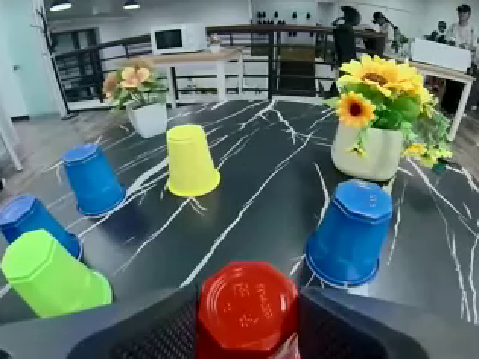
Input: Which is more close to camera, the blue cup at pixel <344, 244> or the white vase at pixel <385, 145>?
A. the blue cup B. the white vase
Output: A. the blue cup
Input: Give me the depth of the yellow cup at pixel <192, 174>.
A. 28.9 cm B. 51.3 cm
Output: A. 28.9 cm
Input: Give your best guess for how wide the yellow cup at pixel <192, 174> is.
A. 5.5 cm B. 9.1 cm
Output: A. 5.5 cm
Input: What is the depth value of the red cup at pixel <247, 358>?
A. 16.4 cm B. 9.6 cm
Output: B. 9.6 cm
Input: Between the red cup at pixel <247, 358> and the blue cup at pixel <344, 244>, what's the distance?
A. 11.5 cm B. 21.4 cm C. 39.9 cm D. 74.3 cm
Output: A. 11.5 cm
